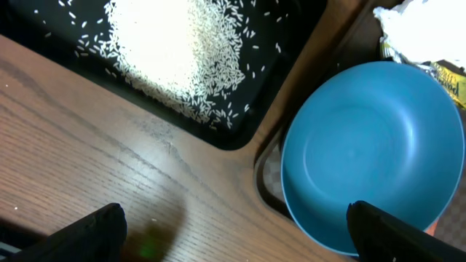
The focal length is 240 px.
State the up/down offset of the black tray at x=23, y=28 from the gripper's pointing line in the tool frame. I need it in centimetres.
Answer: Up 6.3 cm
distance from fingertips to the dark-blue bowl at x=374, y=148, in centimetres?
Answer: Roughly 25.4 cm
how far is the black tray at x=23, y=28 in front of gripper along the direction its pointing
I need it in centimetres.
Answer: Roughly 16.8 cm
